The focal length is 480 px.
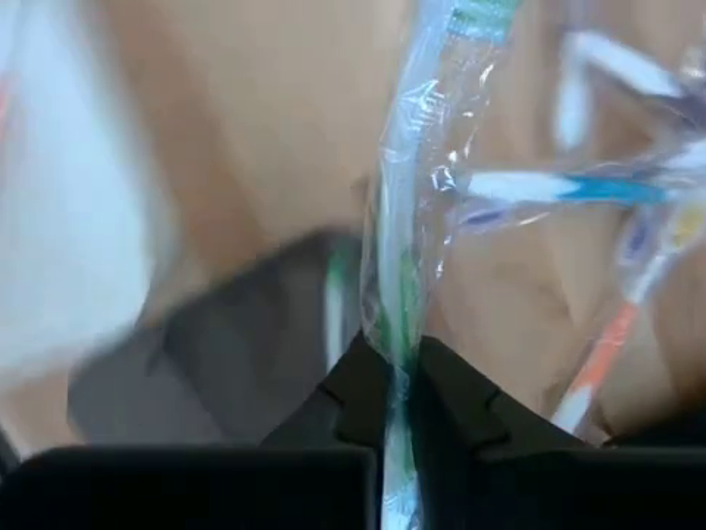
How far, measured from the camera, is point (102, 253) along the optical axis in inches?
9.68

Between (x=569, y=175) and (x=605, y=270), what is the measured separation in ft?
0.20

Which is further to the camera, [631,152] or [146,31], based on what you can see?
[631,152]

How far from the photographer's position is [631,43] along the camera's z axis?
0.810 ft

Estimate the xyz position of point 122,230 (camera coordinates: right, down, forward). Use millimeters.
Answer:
(-118, -18, 244)

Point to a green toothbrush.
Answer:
(412, 221)

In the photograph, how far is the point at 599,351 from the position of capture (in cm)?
27.9

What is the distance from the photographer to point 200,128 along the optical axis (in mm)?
238

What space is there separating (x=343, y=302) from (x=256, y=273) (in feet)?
0.16

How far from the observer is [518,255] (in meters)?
0.26

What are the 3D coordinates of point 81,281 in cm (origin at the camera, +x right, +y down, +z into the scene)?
(-14.2, 0.9, 24.8)

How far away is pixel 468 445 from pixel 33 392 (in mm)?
277

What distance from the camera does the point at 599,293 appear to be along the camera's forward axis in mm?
273

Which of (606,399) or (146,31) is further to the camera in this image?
(606,399)

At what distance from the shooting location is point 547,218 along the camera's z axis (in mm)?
262

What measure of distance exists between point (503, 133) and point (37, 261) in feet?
0.82

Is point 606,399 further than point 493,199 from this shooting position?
Yes

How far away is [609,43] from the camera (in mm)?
239
